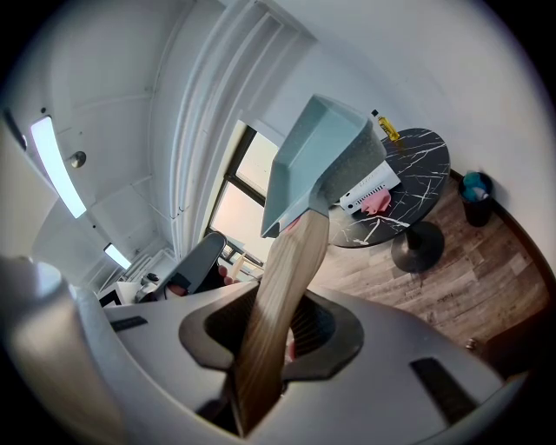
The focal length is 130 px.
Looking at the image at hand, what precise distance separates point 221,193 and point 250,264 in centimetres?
210.1

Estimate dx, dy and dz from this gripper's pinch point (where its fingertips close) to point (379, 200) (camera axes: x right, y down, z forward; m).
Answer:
(0.385, -0.124, 0.307)

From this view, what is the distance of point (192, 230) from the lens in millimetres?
2803

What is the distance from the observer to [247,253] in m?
3.303

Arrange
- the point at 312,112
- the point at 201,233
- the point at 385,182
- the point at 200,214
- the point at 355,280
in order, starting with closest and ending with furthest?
the point at 312,112, the point at 385,182, the point at 355,280, the point at 200,214, the point at 201,233

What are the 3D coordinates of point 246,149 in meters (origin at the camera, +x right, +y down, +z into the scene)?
(-0.411, -0.948, 1.627)

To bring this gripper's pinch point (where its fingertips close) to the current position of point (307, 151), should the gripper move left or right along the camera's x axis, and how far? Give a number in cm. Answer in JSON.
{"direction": "right", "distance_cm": 5.7}

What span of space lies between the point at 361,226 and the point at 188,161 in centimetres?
171.3

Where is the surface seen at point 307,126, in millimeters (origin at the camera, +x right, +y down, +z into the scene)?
(50, -155, 190)

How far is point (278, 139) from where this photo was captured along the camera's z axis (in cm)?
119.8

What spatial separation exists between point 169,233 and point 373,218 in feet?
14.075

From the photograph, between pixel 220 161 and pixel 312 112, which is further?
pixel 220 161

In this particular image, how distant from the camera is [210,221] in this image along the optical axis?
9.482 feet

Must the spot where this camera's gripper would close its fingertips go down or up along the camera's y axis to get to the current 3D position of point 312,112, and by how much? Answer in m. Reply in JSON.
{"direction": "up", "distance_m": 0.223}

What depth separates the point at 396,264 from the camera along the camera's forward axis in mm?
782

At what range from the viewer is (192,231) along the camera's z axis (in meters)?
2.837

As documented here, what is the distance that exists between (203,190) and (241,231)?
3.993ft

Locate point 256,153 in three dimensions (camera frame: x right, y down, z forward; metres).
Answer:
(-0.272, -0.891, 1.658)

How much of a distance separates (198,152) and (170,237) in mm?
3224

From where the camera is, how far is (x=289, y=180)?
221mm

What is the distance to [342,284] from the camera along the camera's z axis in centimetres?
113.0

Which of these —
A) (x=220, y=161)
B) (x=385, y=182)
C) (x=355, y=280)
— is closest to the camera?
(x=385, y=182)

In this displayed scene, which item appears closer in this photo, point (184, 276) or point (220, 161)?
point (184, 276)

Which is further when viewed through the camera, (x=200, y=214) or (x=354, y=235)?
(x=200, y=214)

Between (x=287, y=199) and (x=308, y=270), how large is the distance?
0.135m

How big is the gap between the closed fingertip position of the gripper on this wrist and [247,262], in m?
3.579

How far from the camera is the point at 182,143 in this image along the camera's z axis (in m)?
0.976
